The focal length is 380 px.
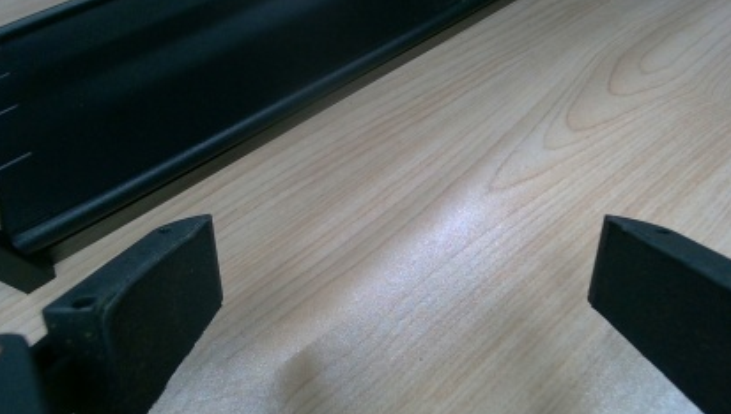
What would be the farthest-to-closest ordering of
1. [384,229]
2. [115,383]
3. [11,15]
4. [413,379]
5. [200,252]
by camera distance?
[11,15]
[384,229]
[413,379]
[200,252]
[115,383]

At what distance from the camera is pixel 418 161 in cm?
17.8

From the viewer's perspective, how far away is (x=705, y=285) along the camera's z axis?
65 mm

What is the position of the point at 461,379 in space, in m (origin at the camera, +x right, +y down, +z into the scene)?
(0.030, 0.055, 0.122)

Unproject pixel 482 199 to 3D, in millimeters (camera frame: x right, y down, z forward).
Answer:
(49, -3, 162)

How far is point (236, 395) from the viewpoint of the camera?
0.124m

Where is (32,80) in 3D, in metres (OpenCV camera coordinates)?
(-0.197, -0.075, 0.223)

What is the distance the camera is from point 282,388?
0.124 m

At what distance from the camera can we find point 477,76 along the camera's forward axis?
0.211 m

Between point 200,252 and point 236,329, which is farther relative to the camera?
point 236,329

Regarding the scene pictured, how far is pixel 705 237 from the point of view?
14.5 cm

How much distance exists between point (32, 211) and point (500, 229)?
19.5 cm

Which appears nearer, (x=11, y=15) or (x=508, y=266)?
(x=508, y=266)

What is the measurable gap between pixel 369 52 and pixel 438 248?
0.392ft

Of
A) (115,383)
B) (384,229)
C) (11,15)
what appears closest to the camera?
(115,383)

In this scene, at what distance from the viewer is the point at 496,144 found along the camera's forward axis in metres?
0.180

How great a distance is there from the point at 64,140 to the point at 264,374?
157 millimetres

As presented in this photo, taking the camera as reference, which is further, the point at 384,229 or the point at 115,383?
the point at 384,229

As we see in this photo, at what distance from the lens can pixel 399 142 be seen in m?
0.186

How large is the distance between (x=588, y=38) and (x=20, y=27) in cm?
37.3

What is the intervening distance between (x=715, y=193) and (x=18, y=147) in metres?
0.316

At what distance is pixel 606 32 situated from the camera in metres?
0.226

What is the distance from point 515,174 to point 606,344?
0.075 meters
